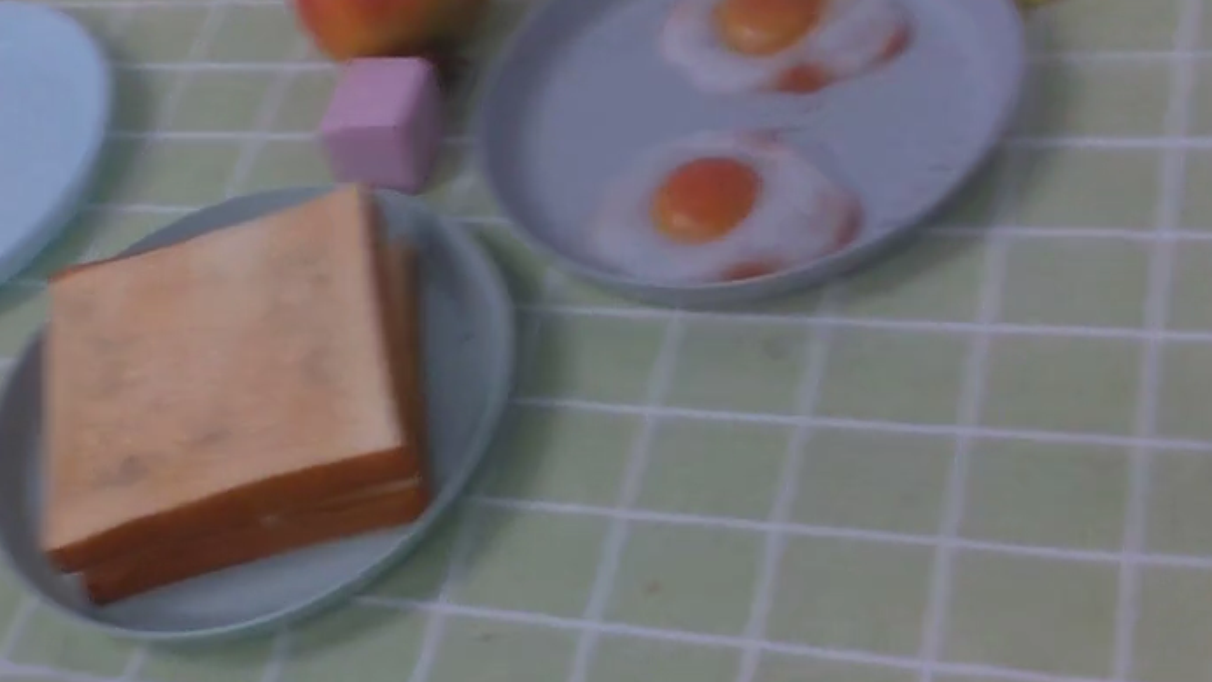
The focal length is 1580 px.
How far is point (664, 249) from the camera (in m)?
0.539
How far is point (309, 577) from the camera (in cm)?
50.3
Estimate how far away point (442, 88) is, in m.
0.621
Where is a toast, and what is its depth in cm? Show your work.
Location: (228, 411)
Endpoints: (46, 429), (393, 329)
Apparent span = sqrt((393 - 46)^2 + (429 - 329)^2) = 361 px
Physical span: about 11.7 cm
Depth = focal length * physical span / apparent span = 1580 * 11.7 / 361 = 51.2 cm
